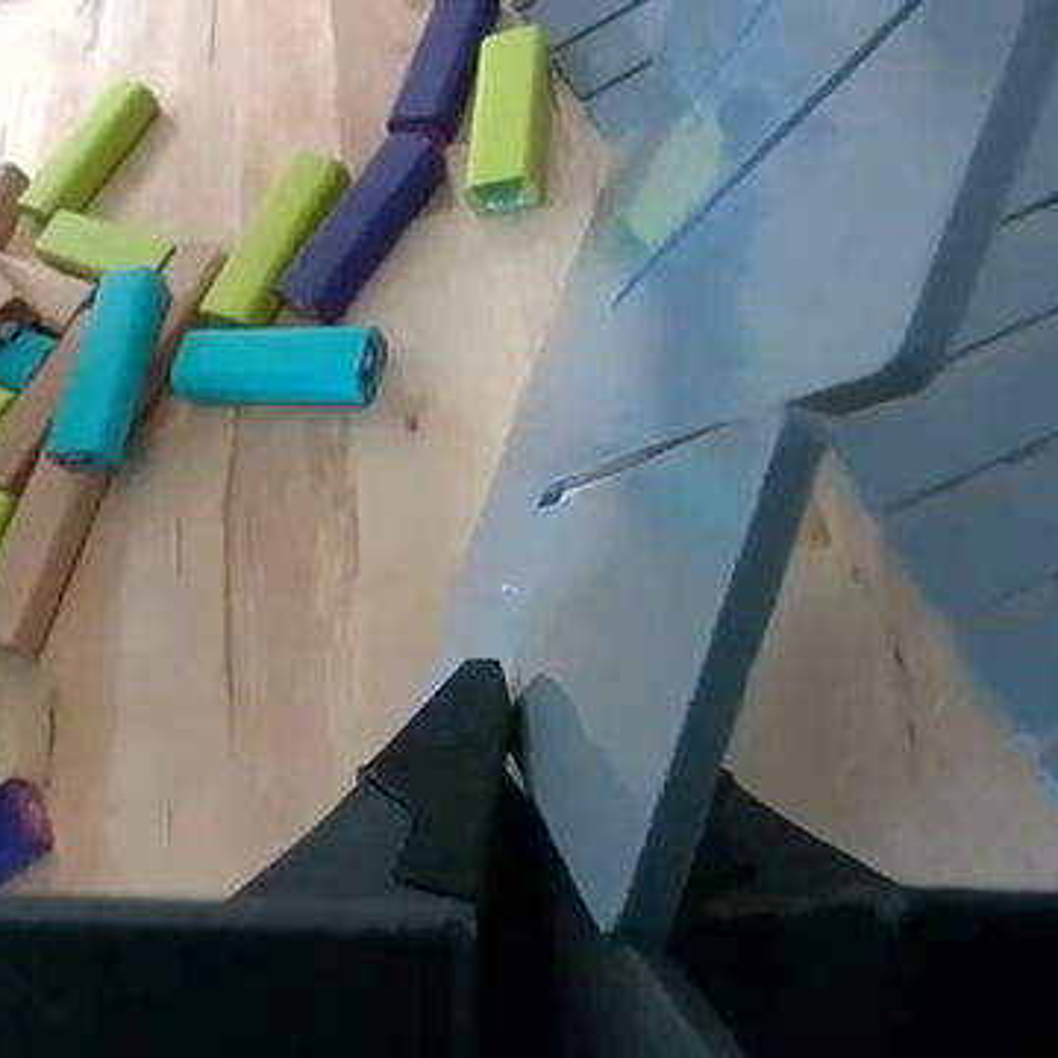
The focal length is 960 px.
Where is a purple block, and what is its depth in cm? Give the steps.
Pixel: (339, 260)
Edge pixels: (336, 207), (393, 249)
Apparent size = sqrt((393 - 336)^2 + (249 - 207)^2) = 71 px
Real size: about 2.6 cm
Depth = focal length * real size / apparent size = 960 * 2.6 / 71 = 35.2 cm
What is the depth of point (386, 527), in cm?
29.1
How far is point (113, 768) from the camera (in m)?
0.287
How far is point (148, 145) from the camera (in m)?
0.424
